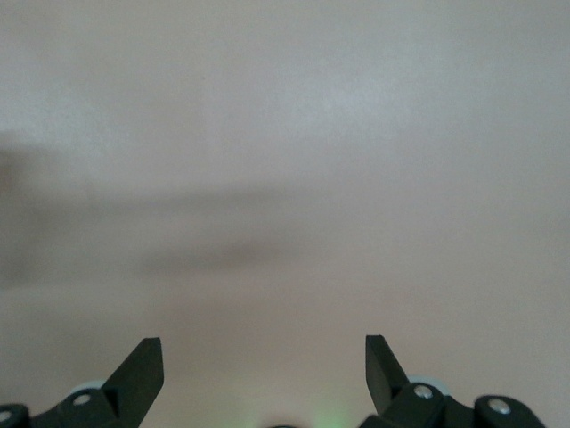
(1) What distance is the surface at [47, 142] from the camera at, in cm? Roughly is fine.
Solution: About 58 centimeters
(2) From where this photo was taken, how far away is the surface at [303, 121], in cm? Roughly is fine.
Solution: About 56 centimeters
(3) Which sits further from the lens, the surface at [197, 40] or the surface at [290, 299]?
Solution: The surface at [290, 299]
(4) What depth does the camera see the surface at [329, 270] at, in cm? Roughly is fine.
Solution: About 62 centimeters
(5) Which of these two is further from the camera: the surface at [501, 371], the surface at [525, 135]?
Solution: The surface at [501, 371]
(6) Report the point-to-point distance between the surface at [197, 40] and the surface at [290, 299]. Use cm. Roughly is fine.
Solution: About 46 centimeters
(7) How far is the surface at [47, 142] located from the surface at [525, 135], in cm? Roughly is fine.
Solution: About 80 centimeters
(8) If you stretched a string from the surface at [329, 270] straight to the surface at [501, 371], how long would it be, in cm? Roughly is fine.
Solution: About 40 centimeters
